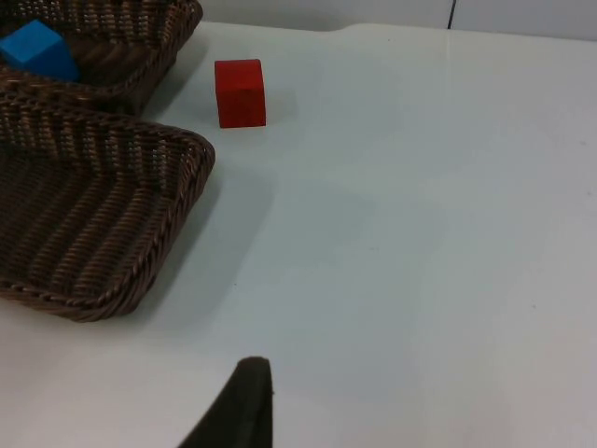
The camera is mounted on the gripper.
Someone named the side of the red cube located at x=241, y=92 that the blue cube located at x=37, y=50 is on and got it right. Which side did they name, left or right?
left
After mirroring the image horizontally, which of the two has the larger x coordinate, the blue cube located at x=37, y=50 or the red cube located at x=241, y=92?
the blue cube
